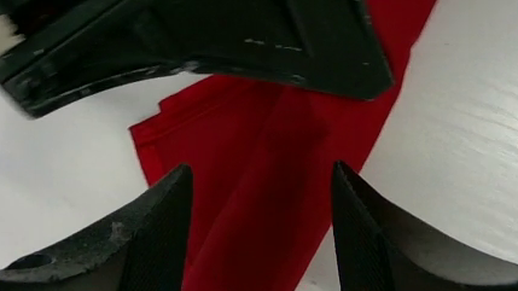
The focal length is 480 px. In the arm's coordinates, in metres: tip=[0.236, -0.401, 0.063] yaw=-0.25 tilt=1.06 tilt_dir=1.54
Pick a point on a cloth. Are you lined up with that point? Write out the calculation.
Cloth: pixel (262, 144)
Where the gripper would land, going straight down: (293, 173)
Offset right in the image ≈ -0.012 m
Offset up in the image ≈ 0.011 m
Image right, in the arm's axes = (cos(yaw), sin(yaw)) = (cos(-0.25), sin(-0.25)) = (0.969, -0.247)
Image up, in the arm's axes = (-sin(yaw), cos(yaw)) = (0.247, 0.969)
Move = offset right * image right + offset up * image up = -0.012 * (0.969, -0.247) + 0.011 * (0.247, 0.969) = (-0.009, 0.014) m
Target = tip + move = (0.236, -0.401) + (-0.009, 0.014) = (0.227, -0.387) m
Distance to move = sqrt((-0.009)^2 + 0.014^2) = 0.017 m
Lined up (within 0.02 m)? 0.017 < 0.02, so yes
